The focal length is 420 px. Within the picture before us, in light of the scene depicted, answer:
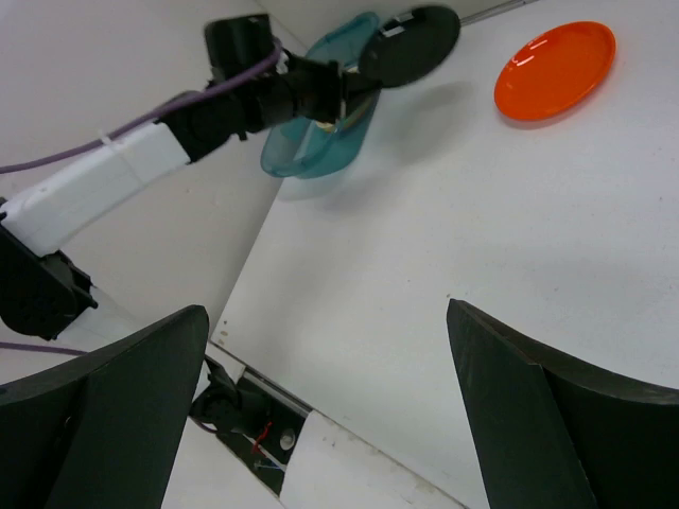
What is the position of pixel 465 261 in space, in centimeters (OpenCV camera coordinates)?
(15.6, 0.5, 52.9)

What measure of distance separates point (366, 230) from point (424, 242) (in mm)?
123

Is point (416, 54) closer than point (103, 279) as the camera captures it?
Yes

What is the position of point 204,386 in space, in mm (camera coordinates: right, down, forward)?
(-187, 175, 568)

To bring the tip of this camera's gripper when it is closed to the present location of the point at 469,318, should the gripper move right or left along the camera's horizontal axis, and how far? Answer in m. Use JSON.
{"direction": "right", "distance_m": 0.043}

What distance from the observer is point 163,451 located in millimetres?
112

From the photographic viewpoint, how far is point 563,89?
0.53 meters

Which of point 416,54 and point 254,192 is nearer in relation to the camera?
point 416,54

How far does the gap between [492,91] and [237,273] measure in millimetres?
630

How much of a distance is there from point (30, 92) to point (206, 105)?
0.48 metres

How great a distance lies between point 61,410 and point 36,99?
0.82 metres

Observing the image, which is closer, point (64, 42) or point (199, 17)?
point (64, 42)

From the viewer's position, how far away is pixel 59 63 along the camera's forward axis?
2.315 feet

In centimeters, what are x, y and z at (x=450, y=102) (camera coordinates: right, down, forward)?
(17.6, -25.1, 67.3)

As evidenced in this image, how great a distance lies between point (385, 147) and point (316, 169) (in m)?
0.14

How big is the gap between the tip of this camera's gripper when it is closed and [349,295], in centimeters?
50.0

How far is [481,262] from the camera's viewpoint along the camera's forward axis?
1.680ft

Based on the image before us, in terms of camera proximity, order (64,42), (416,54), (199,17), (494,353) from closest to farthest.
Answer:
(494,353)
(416,54)
(64,42)
(199,17)

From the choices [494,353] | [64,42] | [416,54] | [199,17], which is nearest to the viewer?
[494,353]

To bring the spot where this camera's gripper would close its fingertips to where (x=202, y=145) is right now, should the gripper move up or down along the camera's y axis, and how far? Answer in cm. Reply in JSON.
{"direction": "up", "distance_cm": 13.5}

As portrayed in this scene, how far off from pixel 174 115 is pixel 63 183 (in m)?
0.12

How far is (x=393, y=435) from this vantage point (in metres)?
0.50

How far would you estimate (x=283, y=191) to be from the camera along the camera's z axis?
3.046 feet

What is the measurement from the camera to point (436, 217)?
0.59 m

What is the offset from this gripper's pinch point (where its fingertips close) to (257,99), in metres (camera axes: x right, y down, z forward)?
(-0.084, -0.188, 0.295)

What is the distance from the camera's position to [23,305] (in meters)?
0.40

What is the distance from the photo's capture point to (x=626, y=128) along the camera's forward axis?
1.493 ft
